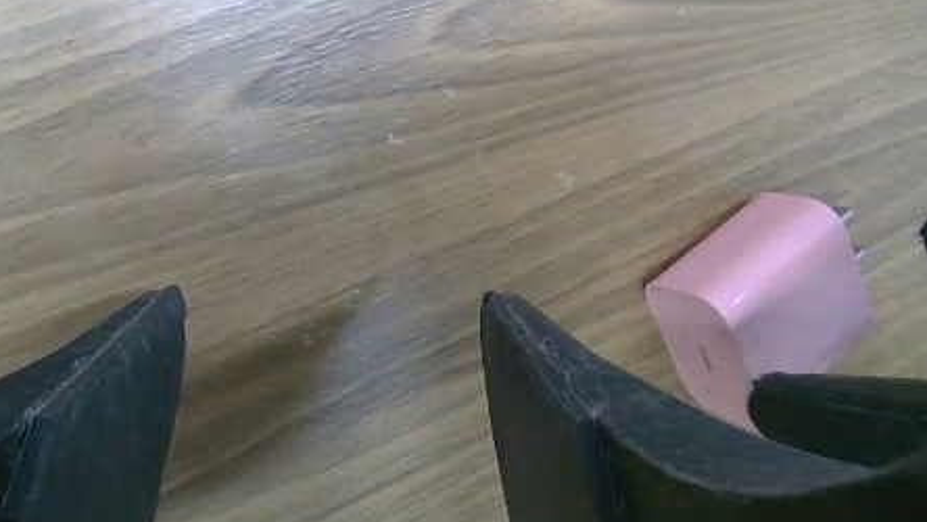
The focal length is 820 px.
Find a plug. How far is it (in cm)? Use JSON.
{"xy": [769, 295], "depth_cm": 18.8}
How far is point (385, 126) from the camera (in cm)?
17.1
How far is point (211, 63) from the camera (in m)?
0.156
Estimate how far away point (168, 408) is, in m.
0.134
